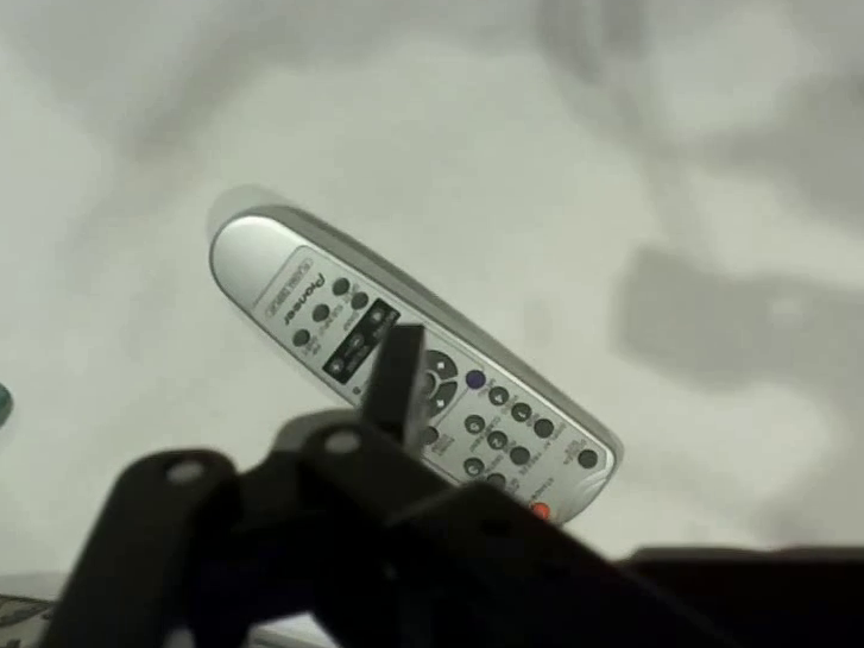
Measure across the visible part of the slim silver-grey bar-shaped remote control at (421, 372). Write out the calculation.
Actual size ~ 17.5 cm
Edges: (221, 216), (589, 503)
Size in the image = sqrt((589 - 221)**2 + (503 - 216)**2) = 467 px
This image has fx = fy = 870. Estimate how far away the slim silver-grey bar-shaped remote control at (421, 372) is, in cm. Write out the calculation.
Distance = focal length * actual size / size in the image = 870 * 17.5 / 467 = 32.6 cm
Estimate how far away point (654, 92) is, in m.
0.30
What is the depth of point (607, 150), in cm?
30.7
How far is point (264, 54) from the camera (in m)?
0.31
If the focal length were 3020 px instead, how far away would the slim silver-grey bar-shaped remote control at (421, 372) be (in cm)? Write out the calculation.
Distance = focal length * actual size / size in the image = 3020 * 17.5 / 467 = 113.2 cm
